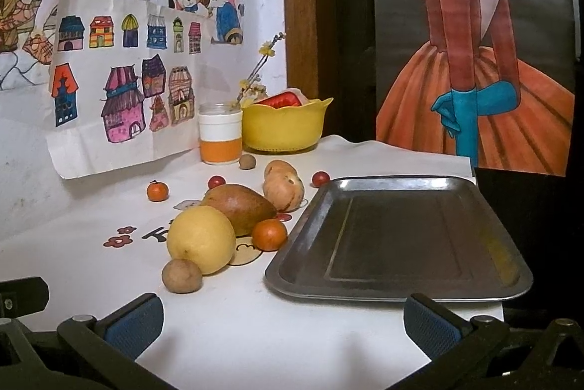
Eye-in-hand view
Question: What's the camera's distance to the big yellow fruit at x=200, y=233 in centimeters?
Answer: 27.9

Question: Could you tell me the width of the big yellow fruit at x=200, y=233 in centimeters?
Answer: 5.5

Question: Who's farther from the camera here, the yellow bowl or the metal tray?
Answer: yellow bowl

